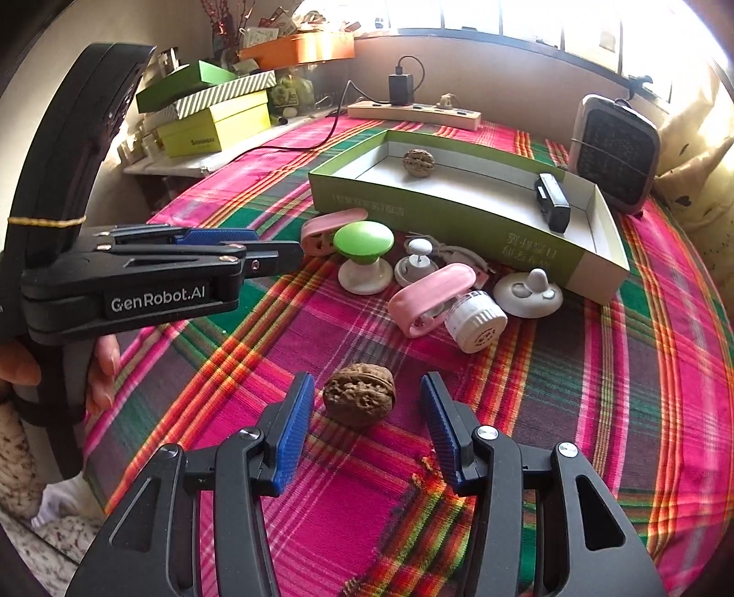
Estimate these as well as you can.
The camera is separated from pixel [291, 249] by 148 mm.
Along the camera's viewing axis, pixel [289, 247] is 147 mm out.
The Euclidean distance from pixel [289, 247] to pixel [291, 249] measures 2 mm.
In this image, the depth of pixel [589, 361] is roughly 123 mm.
